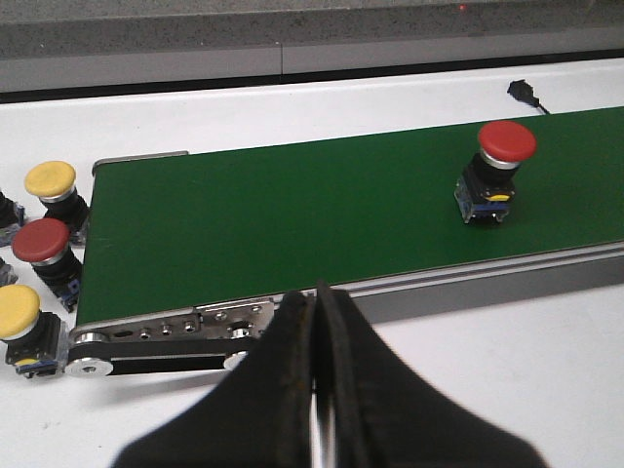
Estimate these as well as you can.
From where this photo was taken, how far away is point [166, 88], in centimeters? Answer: About 58.1 cm.
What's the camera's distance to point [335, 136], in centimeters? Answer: About 53.8 cm.
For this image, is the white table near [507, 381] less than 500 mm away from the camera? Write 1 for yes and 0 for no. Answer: 1
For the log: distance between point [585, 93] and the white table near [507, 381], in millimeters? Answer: About 410 mm.
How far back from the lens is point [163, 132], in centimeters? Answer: About 53.3 cm.
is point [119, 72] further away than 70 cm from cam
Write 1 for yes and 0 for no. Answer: 0
